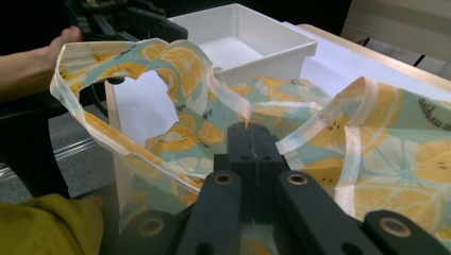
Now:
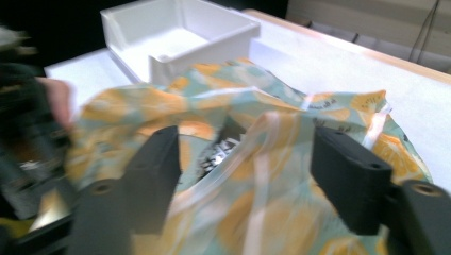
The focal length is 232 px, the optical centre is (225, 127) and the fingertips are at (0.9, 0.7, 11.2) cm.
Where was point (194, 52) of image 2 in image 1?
[248, 66]
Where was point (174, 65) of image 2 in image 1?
[227, 77]
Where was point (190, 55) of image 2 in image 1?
[244, 68]
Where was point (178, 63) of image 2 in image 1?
[230, 75]
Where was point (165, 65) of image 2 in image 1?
[218, 75]
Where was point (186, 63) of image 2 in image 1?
[238, 76]
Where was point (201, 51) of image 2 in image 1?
[255, 65]
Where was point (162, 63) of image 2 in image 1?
[215, 73]
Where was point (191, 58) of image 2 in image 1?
[244, 72]
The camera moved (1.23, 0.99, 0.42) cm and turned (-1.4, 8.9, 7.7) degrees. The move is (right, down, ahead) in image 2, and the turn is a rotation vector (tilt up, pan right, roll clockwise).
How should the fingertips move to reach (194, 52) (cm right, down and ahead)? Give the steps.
Same point in image 1: (248, 66)
Lens distortion: small
With the camera's turn undone = (248, 66) rotated by (1.4, -8.9, -7.7) degrees = (203, 60)
Parallax in x = 203 - 194 = 9 px, too small to triangulate
Depth by eye ≈ 33.7 cm
Right of the camera = (x - centre x) * depth / focal length = (194 - 225) * 33.7 / 232 = -4.5 cm
Down from the camera = (y - centre y) * depth / focal length = (52 - 127) * 33.7 / 232 = -10.9 cm
Offset = (right, down, depth) - fingertips = (-4.5, -10.9, 33.7) - (0.9, 0.7, 11.2) = (-5.4, -11.6, 22.5) cm
Between the fingers? no
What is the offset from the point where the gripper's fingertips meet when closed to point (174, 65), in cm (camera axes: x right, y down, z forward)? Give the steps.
Same point in image 1: (227, 77)
Lens distortion: small
With the camera's turn undone = (227, 77) rotated by (1.4, -8.9, -7.7) degrees = (183, 73)
Parallax in x = 183 - 174 = 9 px, too small to triangulate
Depth by eye ≈ 32.7 cm
Right of the camera = (x - centre x) * depth / focal length = (174 - 225) * 32.7 / 232 = -7.2 cm
Down from the camera = (y - centre y) * depth / focal length = (65 - 127) * 32.7 / 232 = -8.7 cm
Offset = (right, down, depth) - fingertips = (-7.2, -8.7, 32.7) - (0.9, 0.7, 11.2) = (-8.1, -9.4, 21.5) cm
Between the fingers? no
